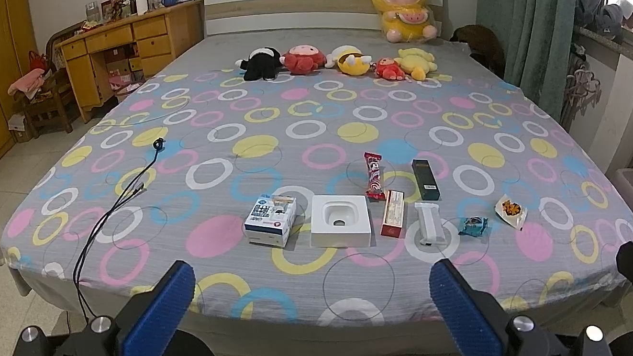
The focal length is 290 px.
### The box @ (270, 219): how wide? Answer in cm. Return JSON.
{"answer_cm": 7.2}

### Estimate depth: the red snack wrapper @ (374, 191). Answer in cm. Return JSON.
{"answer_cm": 55.0}

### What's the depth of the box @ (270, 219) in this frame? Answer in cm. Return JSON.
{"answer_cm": 45.4}

